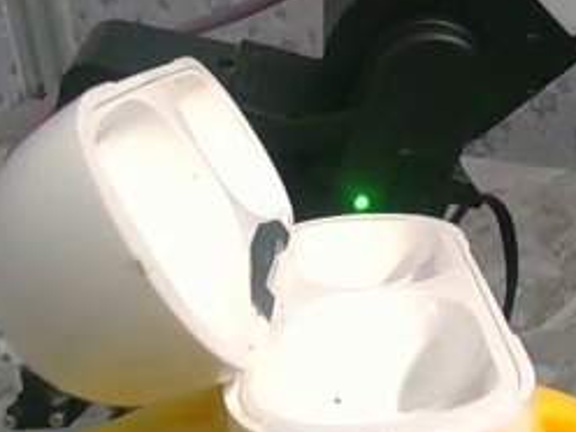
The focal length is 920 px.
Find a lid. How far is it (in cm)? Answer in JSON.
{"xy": [191, 231], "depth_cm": 7.3}
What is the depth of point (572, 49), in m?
0.26
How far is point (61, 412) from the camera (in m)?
0.33
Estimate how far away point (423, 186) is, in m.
0.27
